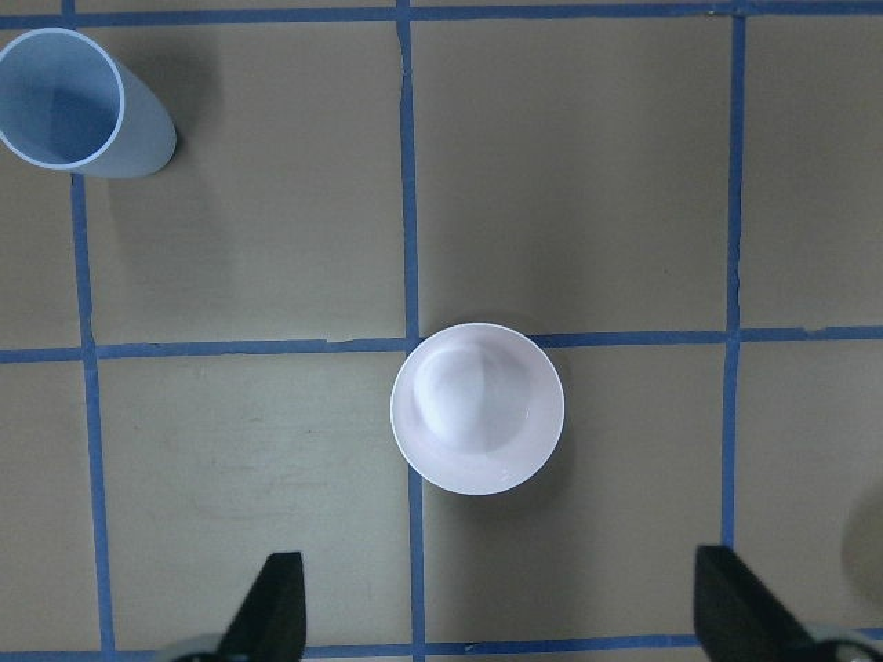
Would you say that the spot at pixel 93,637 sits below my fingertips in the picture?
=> Yes.
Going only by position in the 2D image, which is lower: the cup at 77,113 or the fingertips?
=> The fingertips are lower in the 2D image.
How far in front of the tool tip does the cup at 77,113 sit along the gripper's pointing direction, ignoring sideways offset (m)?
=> Roughly 0.299 metres ahead of the tips.
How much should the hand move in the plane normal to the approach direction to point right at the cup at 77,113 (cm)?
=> You'd move 26.8 centimetres left and 17.6 centimetres up.
